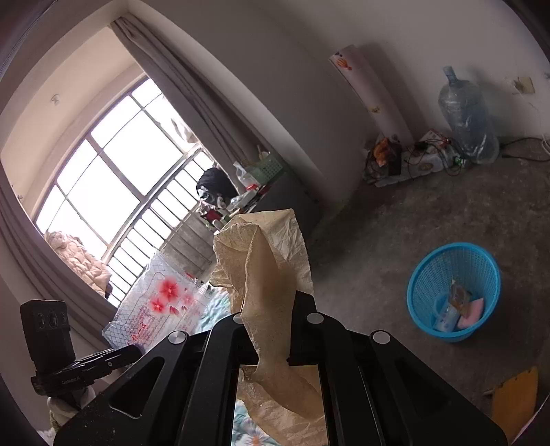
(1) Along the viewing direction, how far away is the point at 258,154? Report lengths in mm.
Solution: 1366
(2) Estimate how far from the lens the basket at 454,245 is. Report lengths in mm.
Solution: 398
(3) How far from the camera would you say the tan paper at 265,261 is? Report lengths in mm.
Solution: 96
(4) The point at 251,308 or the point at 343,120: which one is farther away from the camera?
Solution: point at 343,120
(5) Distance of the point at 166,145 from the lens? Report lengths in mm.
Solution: 2045
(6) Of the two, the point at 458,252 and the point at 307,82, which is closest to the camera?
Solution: point at 458,252
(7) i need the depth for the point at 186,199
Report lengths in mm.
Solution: 2129
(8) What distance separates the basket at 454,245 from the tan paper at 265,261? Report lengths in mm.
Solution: 542
